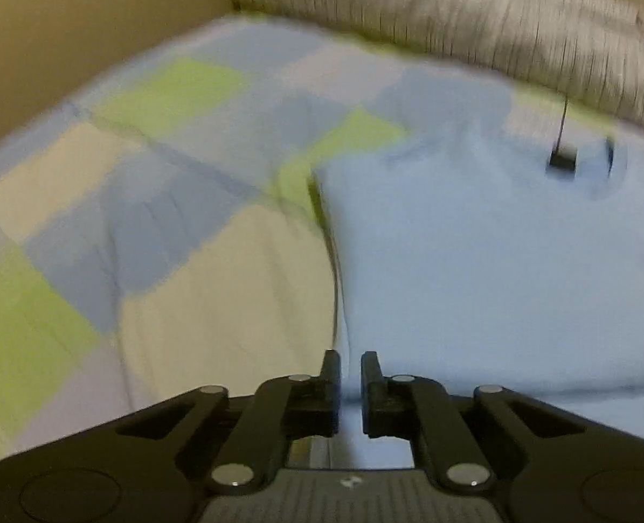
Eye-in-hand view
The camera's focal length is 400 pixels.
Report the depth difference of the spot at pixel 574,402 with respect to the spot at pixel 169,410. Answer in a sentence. The depth of the spot at pixel 574,402 exceeds that of the spot at pixel 169,410 by 0.101 meters.
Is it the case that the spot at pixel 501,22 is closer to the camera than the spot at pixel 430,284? No
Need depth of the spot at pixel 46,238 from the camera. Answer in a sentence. Seen from the camera, the spot at pixel 46,238 lies at a depth of 0.273 meters.
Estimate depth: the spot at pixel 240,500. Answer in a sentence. The camera sees the spot at pixel 240,500 at a depth of 0.054 meters.
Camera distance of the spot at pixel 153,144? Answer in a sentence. From the lens, the spot at pixel 153,144 is about 0.361 meters away.
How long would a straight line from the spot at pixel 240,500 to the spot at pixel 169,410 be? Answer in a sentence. distance from the spot at pixel 240,500 to the spot at pixel 169,410 is roughly 0.038 meters
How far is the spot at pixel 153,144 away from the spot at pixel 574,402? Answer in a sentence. distance from the spot at pixel 153,144 to the spot at pixel 574,402 is roughly 0.408 meters
